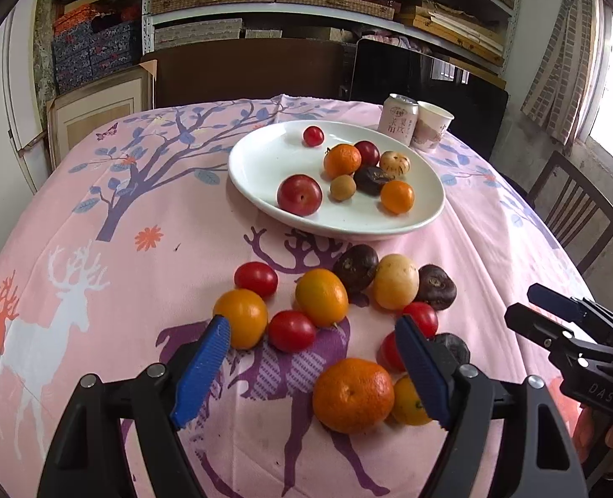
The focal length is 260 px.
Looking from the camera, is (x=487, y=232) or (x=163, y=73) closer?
(x=487, y=232)

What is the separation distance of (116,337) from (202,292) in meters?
0.083

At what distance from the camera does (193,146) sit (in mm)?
349

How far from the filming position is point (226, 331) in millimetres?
114

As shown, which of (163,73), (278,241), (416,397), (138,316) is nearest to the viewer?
(416,397)

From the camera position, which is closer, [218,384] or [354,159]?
[218,384]

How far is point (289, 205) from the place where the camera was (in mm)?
225

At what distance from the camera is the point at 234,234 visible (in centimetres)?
23.3

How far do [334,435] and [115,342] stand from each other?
0.170m

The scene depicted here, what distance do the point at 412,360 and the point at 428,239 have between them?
19.8cm

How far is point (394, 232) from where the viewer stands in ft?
0.674

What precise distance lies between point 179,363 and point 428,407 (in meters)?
0.088

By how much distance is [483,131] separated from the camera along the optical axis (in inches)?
43.77

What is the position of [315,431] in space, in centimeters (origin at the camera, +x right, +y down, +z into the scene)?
(0.5, 11.2, 13.1)

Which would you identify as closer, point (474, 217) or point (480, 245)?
point (480, 245)

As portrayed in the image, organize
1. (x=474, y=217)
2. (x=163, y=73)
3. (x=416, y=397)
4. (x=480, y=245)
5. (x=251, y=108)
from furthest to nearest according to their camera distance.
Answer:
(x=163, y=73) > (x=251, y=108) > (x=474, y=217) > (x=480, y=245) > (x=416, y=397)

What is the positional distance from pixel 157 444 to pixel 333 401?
97 mm

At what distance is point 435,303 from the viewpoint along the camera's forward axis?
18.4 cm

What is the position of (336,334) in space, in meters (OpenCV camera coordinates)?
(0.021, 0.062, 0.179)

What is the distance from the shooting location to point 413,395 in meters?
0.121

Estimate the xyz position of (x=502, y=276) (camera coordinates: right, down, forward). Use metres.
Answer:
(0.220, 0.031, 0.228)

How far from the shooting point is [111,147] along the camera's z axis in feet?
1.142

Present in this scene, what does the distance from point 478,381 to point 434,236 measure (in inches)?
8.96
